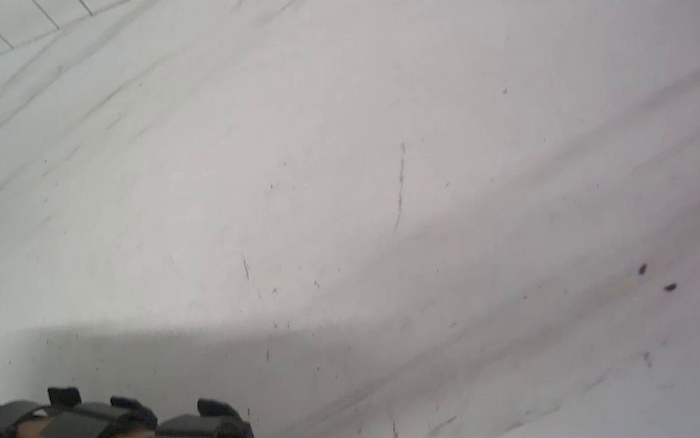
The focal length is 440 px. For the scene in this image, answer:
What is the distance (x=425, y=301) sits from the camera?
0.205 metres

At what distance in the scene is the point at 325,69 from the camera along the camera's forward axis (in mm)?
276

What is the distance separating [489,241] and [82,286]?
273 millimetres

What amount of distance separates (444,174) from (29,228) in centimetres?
34.3

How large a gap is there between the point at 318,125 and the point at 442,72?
0.072 metres

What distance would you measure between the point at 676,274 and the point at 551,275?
4.3cm

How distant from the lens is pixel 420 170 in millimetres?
228

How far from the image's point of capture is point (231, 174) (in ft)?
0.896

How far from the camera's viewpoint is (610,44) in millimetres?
233

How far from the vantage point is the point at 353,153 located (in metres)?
0.245

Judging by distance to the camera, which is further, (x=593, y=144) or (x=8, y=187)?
(x=8, y=187)

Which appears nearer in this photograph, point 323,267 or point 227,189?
point 323,267

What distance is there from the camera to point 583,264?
19.6 centimetres

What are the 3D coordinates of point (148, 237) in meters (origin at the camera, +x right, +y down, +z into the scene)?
(-0.139, 0.012, 0.283)

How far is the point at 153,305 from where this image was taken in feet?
0.858

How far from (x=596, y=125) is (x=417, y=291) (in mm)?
107

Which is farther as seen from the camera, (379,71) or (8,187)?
(8,187)

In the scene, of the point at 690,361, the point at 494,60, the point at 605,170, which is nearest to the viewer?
the point at 690,361

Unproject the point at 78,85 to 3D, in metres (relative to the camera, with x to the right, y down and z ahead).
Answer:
(-0.257, -0.117, 0.389)

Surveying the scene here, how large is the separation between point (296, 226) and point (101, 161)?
0.654 ft

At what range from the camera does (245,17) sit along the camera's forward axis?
0.323 meters

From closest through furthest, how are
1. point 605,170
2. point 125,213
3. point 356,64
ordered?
point 605,170 < point 356,64 < point 125,213

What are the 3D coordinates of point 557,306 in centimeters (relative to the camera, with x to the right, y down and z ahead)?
(8.5, 3.5, 19.3)
